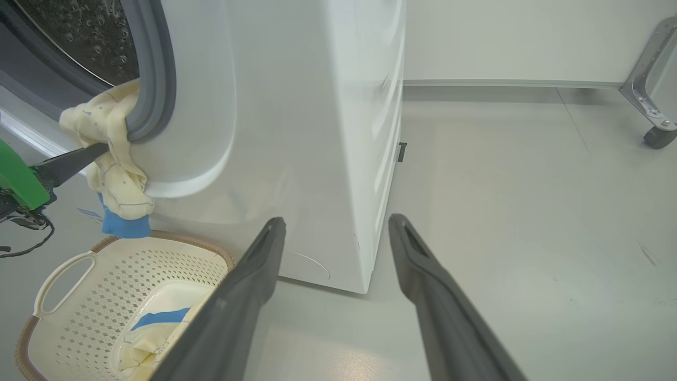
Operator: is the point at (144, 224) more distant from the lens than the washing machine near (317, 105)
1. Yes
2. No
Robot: 1
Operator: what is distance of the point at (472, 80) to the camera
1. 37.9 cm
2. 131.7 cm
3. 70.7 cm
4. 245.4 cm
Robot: 3
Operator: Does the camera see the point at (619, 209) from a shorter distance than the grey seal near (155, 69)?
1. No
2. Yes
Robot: 1
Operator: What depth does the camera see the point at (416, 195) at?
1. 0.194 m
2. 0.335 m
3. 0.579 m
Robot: 3
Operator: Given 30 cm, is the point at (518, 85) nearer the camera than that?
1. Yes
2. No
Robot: 2
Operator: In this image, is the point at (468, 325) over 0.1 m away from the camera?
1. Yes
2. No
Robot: 2
